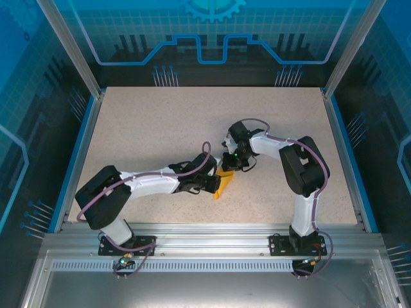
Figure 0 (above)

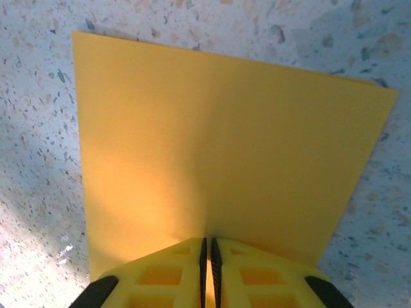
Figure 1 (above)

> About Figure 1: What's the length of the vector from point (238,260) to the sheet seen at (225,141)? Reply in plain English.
My estimate is 3 centimeters.
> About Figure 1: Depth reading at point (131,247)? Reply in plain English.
The depth is 11 centimeters.
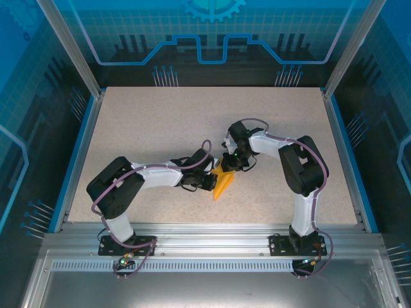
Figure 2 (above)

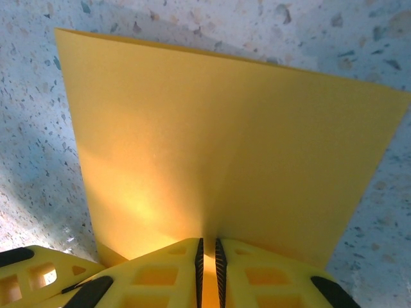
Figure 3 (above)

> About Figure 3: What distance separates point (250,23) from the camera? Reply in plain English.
Depth: 6 centimeters.
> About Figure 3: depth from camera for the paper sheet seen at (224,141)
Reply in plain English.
About 7 centimeters from the camera.
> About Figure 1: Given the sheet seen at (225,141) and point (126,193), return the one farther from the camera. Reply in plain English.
point (126,193)
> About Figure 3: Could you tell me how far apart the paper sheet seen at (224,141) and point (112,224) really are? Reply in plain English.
roughly 7 centimeters
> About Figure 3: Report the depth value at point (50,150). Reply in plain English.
It's about 12 centimeters away.
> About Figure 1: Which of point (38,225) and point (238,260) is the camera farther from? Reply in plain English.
point (38,225)
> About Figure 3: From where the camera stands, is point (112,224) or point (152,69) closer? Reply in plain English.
Closer: point (152,69)
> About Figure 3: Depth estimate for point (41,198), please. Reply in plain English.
About 14 centimeters.
